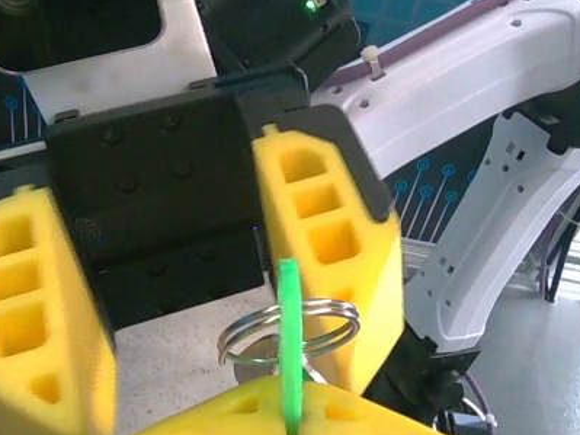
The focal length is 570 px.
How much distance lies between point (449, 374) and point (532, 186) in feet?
0.578

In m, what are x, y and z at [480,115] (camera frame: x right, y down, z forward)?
(0.106, -0.057, 0.314)

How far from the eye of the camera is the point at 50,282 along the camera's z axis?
0.369ft

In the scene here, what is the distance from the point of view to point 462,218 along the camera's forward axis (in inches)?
17.31

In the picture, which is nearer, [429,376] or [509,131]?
[509,131]

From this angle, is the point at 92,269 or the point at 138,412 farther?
the point at 138,412

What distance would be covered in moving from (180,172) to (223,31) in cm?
8.2

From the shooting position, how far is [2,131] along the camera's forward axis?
0.763 m

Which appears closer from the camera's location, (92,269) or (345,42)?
(92,269)

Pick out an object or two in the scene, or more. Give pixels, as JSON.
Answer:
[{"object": "steel keyring", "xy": [327, 309]}]

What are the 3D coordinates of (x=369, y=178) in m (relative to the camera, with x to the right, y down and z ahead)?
(0.018, -0.009, 0.130)

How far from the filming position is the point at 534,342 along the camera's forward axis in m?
0.720

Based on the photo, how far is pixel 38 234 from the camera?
121mm

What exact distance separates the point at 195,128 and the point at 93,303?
53 millimetres

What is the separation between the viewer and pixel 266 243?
0.178m

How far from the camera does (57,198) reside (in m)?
0.142

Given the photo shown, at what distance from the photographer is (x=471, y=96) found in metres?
0.304
